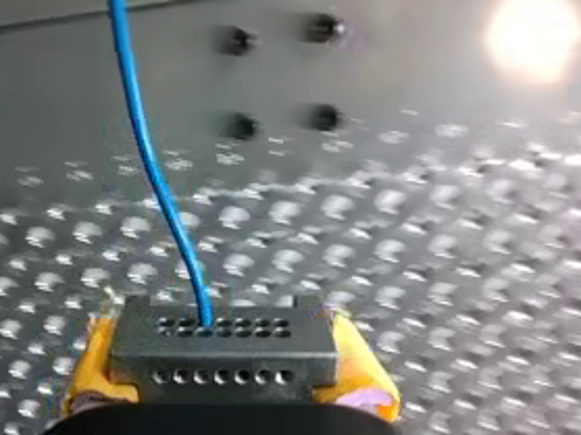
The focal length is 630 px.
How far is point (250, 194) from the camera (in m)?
0.243
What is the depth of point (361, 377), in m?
0.114
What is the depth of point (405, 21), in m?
0.217
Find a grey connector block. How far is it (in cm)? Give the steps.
Position in the image: (257, 359)
Edges: (111, 350), (336, 350)
Size in pixels = 336 - 111 = 225 px
Real size ~ 4.0 cm
Distance = focal length * real size / size in pixels = 630 * 4.0 / 225 = 11.2 cm
